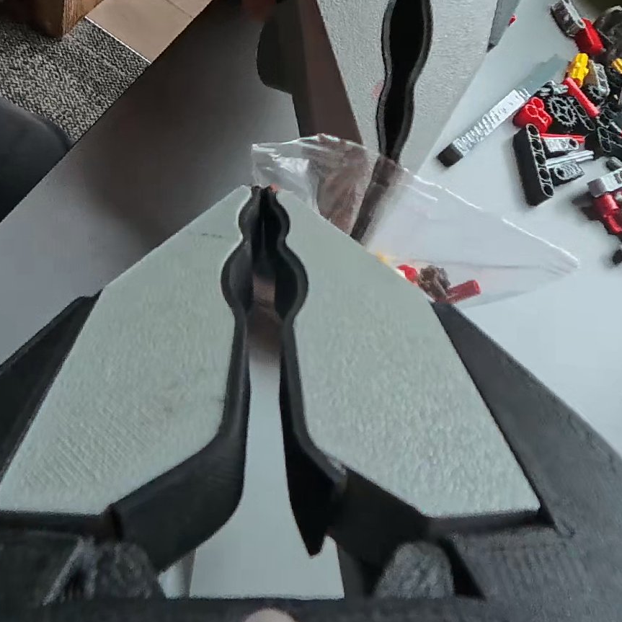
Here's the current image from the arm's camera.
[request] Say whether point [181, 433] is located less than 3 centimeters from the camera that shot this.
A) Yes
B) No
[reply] B
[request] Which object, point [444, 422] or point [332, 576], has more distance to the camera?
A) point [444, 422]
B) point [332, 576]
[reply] B
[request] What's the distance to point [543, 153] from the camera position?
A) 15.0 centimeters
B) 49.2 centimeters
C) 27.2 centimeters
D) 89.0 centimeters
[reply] C
